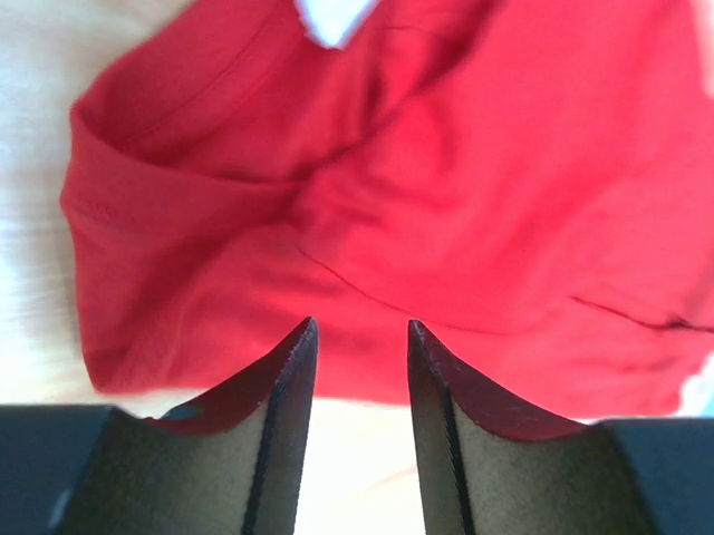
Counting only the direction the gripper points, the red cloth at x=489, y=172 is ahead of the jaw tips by 7.8 centimeters.
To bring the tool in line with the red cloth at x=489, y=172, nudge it right.
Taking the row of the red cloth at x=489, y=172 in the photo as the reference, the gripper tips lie below it.
